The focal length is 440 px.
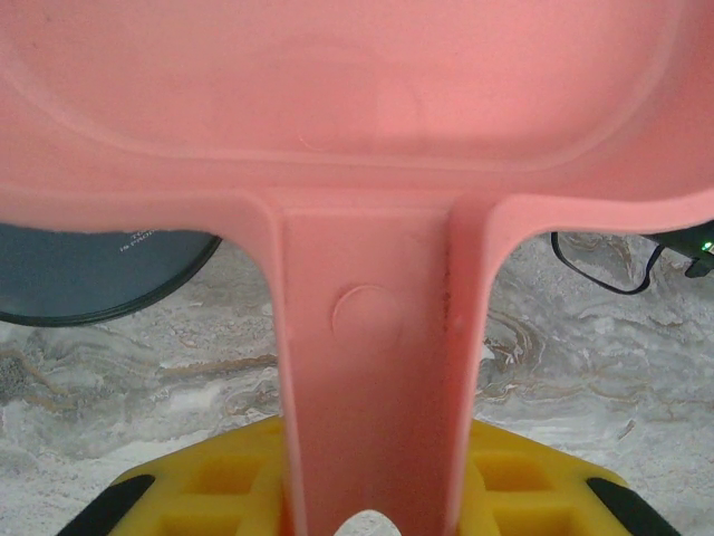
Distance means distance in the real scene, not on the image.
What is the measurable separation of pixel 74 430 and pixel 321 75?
1.022ft

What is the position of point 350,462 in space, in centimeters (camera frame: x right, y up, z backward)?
(-0.2, -2.8, -6.2)

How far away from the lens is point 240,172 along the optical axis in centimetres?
7.5

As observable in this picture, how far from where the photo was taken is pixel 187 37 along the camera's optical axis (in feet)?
0.25

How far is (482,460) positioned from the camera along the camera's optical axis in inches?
2.63

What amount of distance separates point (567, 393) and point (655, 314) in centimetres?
13.7

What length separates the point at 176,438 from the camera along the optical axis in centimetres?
29.8

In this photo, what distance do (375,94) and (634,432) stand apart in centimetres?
42.2

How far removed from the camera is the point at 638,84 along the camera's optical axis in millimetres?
78

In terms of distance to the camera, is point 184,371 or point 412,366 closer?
point 412,366

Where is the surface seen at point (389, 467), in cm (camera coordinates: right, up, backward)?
(0.4, -2.9, -6.3)

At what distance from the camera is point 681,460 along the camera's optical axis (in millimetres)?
382

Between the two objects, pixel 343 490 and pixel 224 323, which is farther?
pixel 224 323

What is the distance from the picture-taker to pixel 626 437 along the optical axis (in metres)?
0.38

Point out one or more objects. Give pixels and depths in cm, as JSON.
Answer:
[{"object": "dark disc", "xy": [89, 274], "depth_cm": 29.1}]

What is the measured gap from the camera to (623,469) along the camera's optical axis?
1.204 feet

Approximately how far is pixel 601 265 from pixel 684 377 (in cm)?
12.9

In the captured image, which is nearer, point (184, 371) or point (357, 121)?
point (357, 121)
